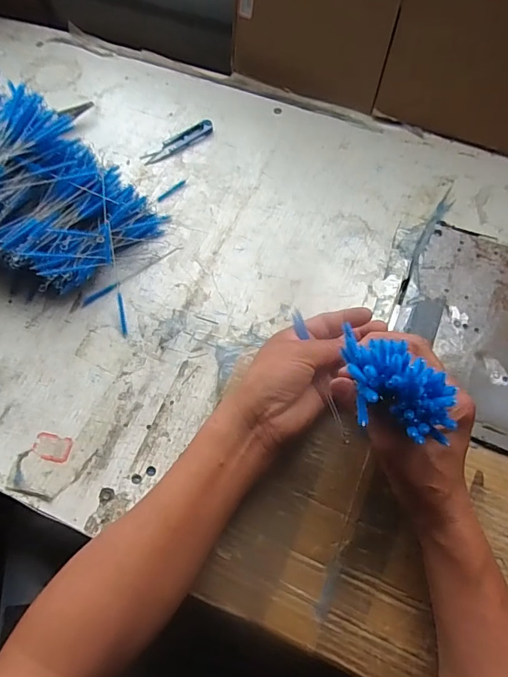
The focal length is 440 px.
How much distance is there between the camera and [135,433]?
421mm

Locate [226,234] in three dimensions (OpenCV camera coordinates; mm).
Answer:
(-33, -123, 521)

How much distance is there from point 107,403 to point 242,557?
19.2 cm

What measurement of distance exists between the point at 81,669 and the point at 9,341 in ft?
1.023

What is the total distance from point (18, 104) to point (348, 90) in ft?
1.358

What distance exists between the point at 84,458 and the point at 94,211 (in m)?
0.256

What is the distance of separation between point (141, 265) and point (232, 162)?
0.610 feet

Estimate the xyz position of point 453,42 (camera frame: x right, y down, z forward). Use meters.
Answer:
(0.237, -0.351, 0.520)

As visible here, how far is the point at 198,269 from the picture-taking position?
498mm

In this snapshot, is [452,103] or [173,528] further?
[452,103]

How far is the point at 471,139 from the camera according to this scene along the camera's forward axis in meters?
0.563

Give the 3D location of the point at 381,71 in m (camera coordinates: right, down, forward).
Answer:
(0.166, -0.346, 0.568)

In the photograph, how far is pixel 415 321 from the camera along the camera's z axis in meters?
0.451

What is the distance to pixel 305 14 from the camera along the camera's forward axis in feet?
1.895

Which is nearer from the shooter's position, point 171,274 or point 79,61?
point 171,274

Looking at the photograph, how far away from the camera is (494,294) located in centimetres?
46.6

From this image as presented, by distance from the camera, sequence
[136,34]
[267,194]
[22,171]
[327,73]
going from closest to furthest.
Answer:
[22,171], [267,194], [327,73], [136,34]

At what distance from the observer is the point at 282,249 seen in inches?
20.15

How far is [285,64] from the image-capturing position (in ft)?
2.050

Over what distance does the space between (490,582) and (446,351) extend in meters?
0.208

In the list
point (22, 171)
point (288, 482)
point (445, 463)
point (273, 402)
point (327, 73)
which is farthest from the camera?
point (327, 73)

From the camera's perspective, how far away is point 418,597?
1.172 feet

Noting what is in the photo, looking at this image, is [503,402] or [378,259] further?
[378,259]
